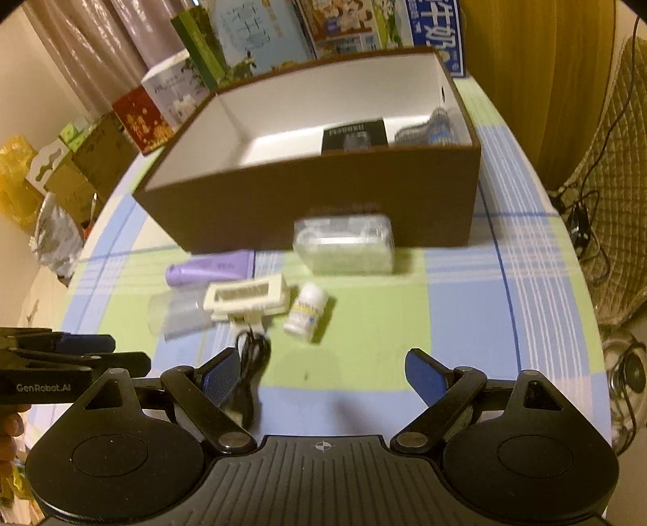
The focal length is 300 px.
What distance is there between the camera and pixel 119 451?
0.146ft

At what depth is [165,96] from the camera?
0.48 meters

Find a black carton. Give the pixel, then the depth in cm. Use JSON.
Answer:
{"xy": [355, 136], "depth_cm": 32.9}

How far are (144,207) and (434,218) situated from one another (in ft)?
1.00

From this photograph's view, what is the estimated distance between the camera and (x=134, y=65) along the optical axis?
41.62 inches

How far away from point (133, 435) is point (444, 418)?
0.237ft

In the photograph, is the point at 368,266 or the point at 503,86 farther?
the point at 503,86

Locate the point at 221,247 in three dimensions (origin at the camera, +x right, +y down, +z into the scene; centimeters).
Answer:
(-12.0, -4.0, 34.7)

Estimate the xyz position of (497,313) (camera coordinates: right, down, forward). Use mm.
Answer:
(152, 29, 230)

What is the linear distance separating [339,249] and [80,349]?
0.820 ft

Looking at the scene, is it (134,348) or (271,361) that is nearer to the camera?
(271,361)

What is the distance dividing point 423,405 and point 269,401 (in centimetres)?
13.0

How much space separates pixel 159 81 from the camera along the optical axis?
45.0cm

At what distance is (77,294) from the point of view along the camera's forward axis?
0.43 metres

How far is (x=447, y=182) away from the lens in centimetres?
20.7

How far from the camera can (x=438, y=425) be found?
6.1cm

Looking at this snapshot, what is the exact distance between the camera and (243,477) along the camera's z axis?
0.149 feet
